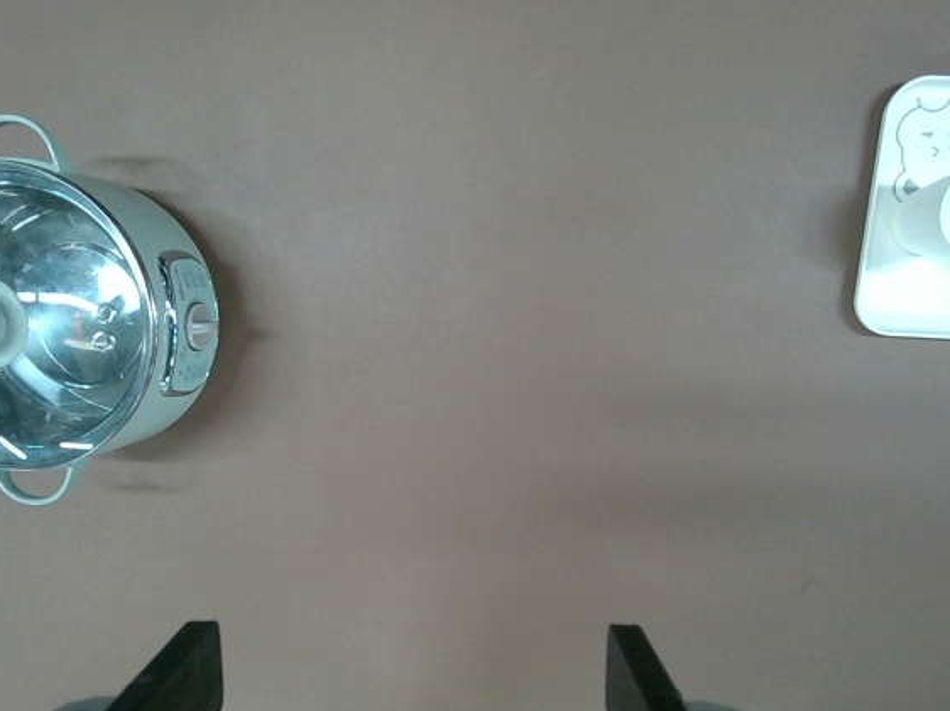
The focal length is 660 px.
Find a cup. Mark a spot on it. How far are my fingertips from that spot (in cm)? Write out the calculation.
Where the fingertips would meet: pixel (413, 660), depth: about 16.4 cm
Cup: pixel (944, 223), depth: about 51.4 cm
Ahead = object depth - fingertip depth = 51.4 - 16.4 = 35.0 cm
Right of the fingertips: about 39.7 cm
Down from the fingertips: about -21.2 cm
Total distance = sqrt(ahead^2 + right^2 + down^2) = sqrt(35.0^2 + 39.7^2 + (-21.2)^2) = 57.0 cm
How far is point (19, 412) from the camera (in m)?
0.565
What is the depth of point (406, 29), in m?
0.581
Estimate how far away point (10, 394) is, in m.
0.565
